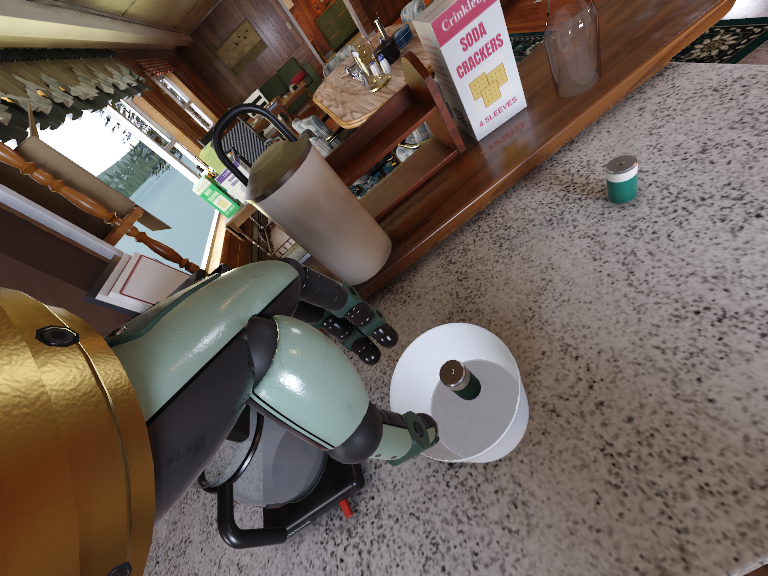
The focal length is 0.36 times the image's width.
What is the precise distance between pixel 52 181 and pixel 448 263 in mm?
825

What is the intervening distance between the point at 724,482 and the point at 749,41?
2.404m

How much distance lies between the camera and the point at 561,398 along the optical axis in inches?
13.35

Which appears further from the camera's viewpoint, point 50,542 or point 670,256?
point 670,256

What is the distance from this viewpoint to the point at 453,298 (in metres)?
0.498

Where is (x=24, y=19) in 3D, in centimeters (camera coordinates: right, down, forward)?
(-196.3, -146.6, 165.8)

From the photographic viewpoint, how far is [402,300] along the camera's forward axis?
56.0 cm

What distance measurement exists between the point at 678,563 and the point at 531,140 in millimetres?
569

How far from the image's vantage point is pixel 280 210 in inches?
18.14

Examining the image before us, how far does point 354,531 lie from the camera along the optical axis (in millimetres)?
384

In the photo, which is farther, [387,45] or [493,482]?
[387,45]

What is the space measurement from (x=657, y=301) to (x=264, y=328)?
426 millimetres

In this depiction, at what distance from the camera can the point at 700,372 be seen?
0.288 metres

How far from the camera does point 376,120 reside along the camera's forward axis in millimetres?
653

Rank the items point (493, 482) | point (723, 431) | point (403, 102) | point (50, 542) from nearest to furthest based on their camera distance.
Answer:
point (50, 542), point (723, 431), point (493, 482), point (403, 102)

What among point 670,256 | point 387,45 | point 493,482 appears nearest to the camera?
point 493,482

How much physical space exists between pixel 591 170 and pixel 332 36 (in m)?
10.719

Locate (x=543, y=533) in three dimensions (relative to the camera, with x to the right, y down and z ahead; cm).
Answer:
(15.1, 23.3, 28.8)

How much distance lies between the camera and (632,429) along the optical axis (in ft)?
0.961

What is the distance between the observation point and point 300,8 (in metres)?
8.434

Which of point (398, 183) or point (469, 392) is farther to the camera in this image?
point (398, 183)

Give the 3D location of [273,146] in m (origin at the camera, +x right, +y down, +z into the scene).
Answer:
(-0.170, -0.218, 0.468)

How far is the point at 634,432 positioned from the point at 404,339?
0.996 ft
